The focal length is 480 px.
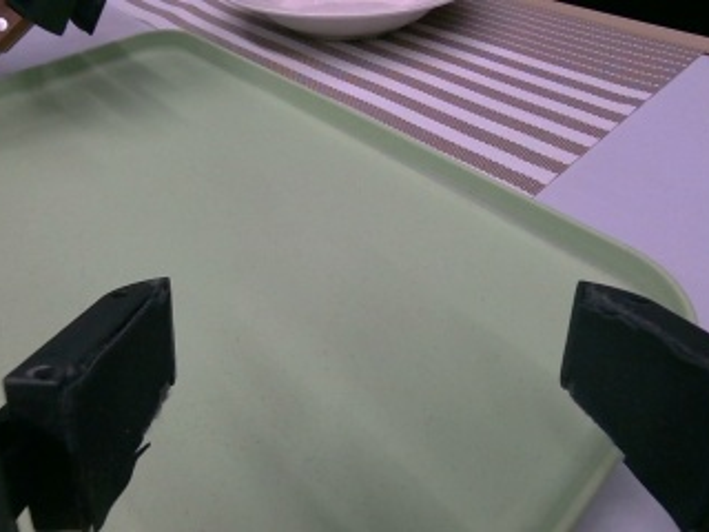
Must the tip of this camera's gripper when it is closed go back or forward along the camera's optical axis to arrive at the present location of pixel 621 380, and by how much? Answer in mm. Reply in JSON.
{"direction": "back", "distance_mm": 27}

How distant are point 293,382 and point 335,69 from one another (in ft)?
0.788

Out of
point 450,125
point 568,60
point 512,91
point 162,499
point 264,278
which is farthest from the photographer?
point 568,60

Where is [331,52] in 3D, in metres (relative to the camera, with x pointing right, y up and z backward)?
(-0.017, 0.154, -0.345)

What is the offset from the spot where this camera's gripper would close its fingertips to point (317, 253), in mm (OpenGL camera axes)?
(-16, 12, -87)

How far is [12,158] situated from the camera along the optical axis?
9.84 inches

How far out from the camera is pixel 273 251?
20.1cm

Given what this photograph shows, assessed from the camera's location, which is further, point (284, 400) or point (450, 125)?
point (450, 125)

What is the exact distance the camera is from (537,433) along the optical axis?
147 mm

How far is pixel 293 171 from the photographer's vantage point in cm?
24.0

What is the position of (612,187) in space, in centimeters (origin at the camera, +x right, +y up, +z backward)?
(12.3, 3.8, -23.8)

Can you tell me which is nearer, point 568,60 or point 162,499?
point 162,499

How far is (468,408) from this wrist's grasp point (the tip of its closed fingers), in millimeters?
65

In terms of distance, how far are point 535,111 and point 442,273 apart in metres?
0.150

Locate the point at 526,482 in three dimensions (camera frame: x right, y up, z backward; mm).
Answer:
(48, -60, -137)

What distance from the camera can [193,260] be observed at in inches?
7.77

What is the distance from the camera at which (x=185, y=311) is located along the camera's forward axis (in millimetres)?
178

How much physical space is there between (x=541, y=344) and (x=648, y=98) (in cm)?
21.2

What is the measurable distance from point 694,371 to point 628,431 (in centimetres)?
1.8

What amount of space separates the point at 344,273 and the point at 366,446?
0.232 feet

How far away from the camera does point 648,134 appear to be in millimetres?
272

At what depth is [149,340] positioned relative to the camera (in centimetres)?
7.5

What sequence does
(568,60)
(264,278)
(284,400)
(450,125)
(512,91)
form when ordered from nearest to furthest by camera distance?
(284,400)
(264,278)
(450,125)
(512,91)
(568,60)

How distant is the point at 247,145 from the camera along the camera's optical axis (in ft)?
0.843

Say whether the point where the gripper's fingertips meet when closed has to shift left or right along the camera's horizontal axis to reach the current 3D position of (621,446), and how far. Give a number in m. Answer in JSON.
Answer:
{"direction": "right", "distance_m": 0.045}

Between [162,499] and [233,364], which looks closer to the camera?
[162,499]

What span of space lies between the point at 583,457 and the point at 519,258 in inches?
3.19
